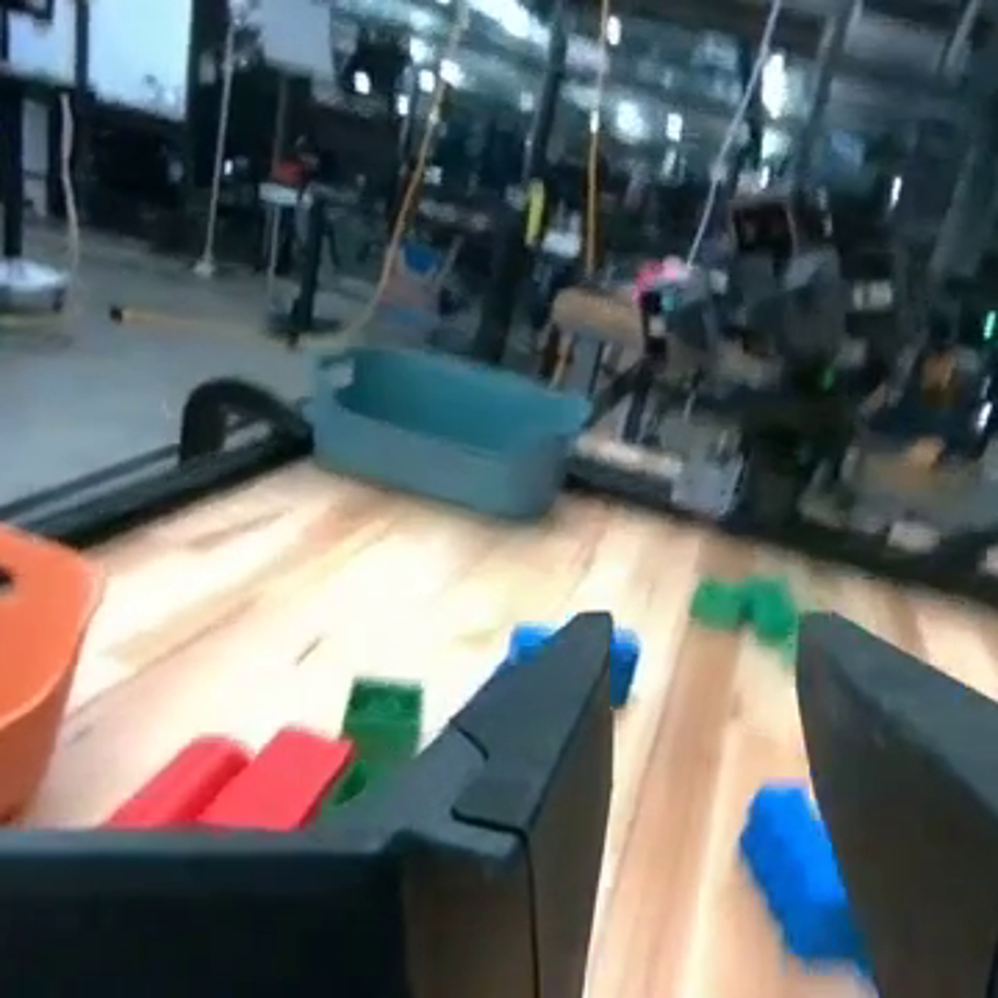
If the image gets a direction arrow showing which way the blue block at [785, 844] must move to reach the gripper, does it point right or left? Left.
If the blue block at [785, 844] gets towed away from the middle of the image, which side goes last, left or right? Left.
